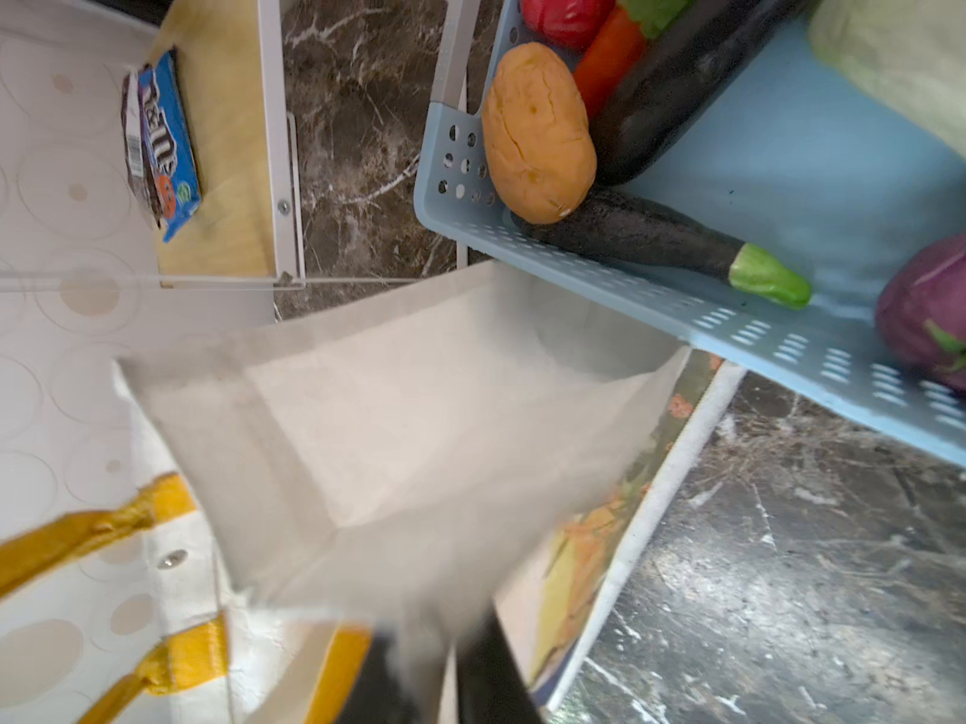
In the tool frame, the up-or-down offset from the tool line to the blue basket located at [803, 169] is 3 inches up.
In the wrist camera view, aligning the jaws with the eggplant located at [722, 31] takes a move of 5 inches to the right and 5 inches up.
Looking down the gripper's axis, the fingertips are behind the eggplant located at [722, 31] by 6 inches.
